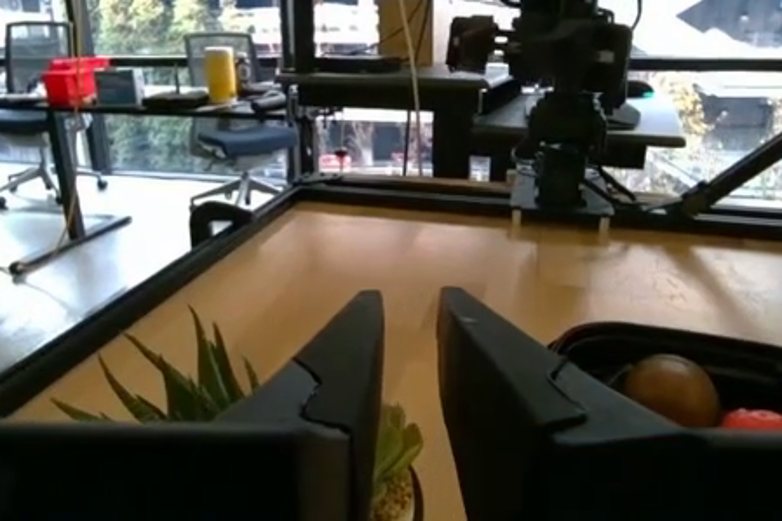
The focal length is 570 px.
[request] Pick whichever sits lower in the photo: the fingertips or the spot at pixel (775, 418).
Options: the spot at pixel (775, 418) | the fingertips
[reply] the spot at pixel (775, 418)
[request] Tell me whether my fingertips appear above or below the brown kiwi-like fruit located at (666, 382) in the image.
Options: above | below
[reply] above
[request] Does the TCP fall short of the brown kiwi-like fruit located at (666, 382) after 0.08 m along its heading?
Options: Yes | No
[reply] Yes
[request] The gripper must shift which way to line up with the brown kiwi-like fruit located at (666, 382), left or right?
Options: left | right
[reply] right
